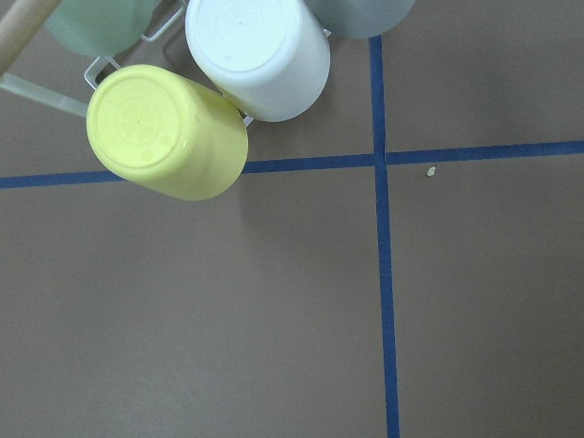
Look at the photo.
- Using depth, how far is the surface at (568,203) from the surface at (172,168)?
- Approx. 29.4 cm
- Quick one: depth of the surface at (172,168)?
- Approx. 21.5 cm
- How far is the surface at (568,203) from where the picture was taken?
- Approx. 33.2 cm
- What distance separates the surface at (292,231) from the camera?
- Approx. 36.2 cm
- Given 15 cm, is the surface at (414,237) nearer the camera than that?
- Nope
- Please give distance of the surface at (161,361) from the surface at (414,237).
- Approx. 24.1 cm
